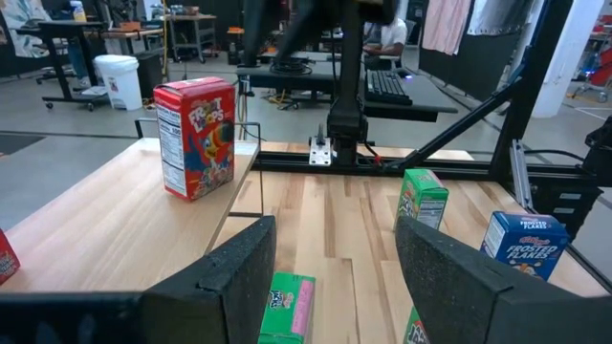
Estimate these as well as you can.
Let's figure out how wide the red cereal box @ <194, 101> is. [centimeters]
7.9 centimeters

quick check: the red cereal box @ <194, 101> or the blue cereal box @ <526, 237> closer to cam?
the red cereal box

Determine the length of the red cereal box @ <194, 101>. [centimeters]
12.4 centimeters

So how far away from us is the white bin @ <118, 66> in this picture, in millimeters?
3452 millimeters

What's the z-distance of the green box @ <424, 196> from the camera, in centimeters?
43.8 centimeters

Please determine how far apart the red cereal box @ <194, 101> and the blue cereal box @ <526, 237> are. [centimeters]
40.1 centimeters

